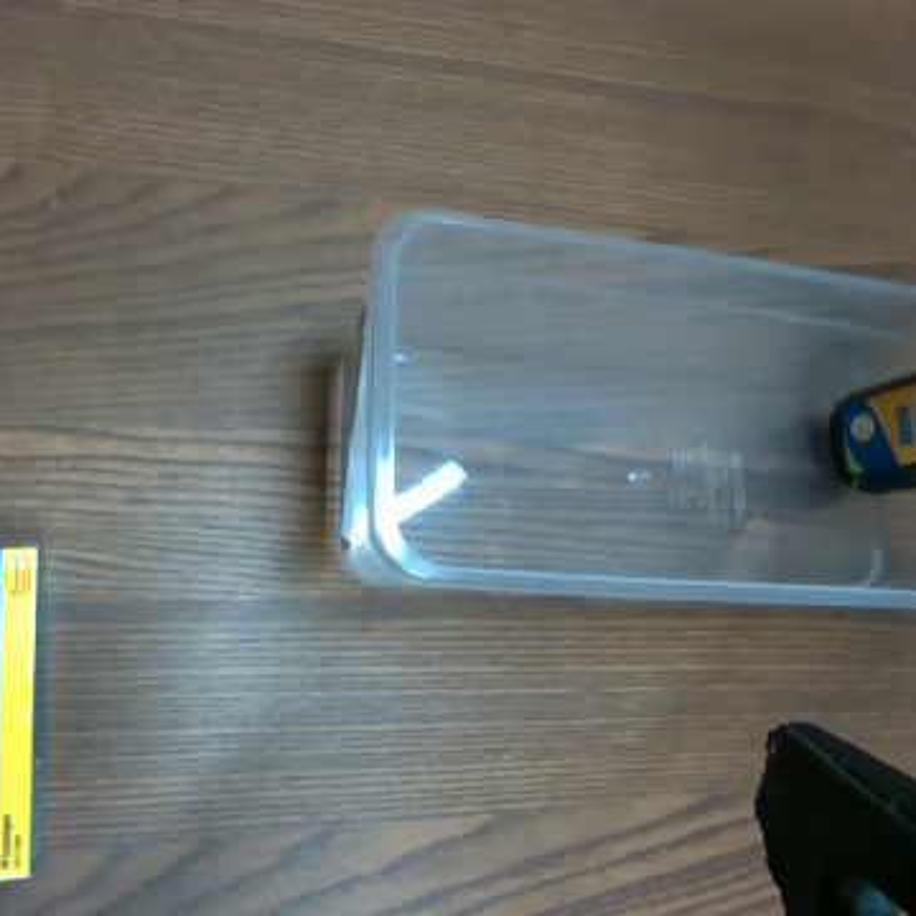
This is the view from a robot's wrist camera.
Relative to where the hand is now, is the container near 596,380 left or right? right
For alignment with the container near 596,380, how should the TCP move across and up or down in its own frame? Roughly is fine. 5 inches right, 3 inches down
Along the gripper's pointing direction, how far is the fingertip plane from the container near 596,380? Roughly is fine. 12 inches
